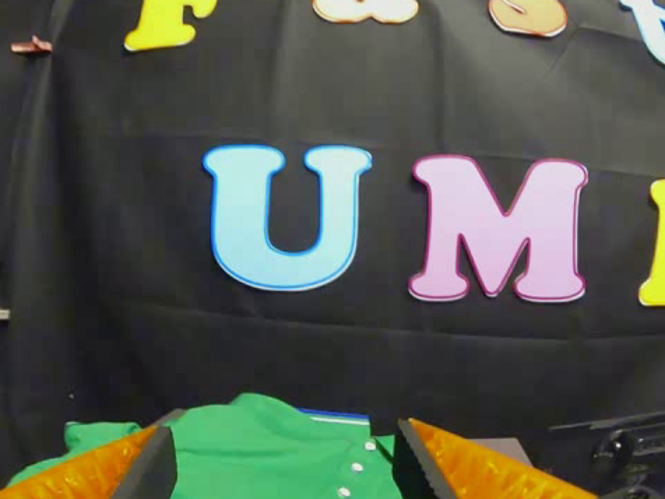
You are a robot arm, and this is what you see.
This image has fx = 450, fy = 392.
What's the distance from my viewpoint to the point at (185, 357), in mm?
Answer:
900 mm
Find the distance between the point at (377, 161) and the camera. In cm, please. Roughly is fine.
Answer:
87 cm
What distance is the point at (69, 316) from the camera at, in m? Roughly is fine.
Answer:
0.91 m
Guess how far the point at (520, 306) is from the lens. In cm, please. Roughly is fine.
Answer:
86 cm
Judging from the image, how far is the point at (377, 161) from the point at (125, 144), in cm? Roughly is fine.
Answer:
55 cm
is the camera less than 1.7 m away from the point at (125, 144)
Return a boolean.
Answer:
true
